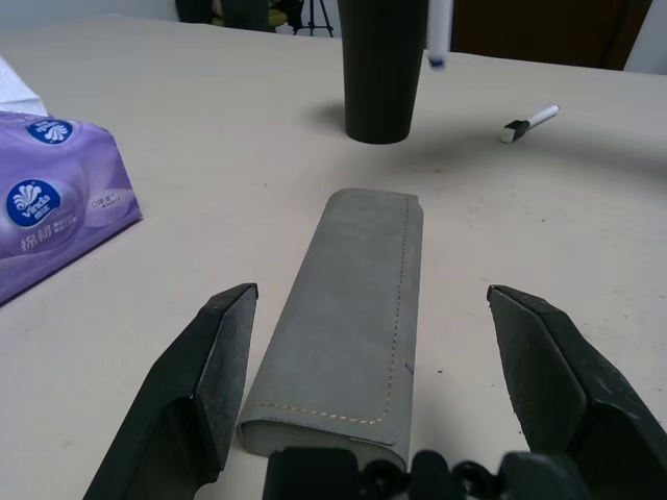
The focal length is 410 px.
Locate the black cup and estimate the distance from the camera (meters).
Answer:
[383,68], 0.321 meters

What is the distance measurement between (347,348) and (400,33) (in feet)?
0.837

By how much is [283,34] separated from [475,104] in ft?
1.561

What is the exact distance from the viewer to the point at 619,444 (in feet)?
0.228

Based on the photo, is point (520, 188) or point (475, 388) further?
point (520, 188)

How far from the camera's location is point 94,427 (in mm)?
156

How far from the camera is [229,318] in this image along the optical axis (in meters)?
0.098

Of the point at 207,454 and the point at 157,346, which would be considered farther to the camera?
the point at 157,346

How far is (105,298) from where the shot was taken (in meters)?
0.211

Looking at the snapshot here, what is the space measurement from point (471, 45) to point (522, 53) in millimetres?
257

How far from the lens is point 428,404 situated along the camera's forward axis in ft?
0.538

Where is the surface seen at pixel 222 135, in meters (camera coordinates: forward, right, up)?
(0.380, -0.105, 0.110)

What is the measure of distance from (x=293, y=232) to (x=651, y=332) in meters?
0.196

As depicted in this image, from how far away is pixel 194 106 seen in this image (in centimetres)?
44.4

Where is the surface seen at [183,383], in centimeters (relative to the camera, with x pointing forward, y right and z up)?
(7.5, -2.8, -2.4)

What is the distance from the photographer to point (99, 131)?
23.2 centimetres

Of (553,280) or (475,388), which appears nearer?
(475,388)

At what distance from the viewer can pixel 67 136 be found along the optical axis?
219mm
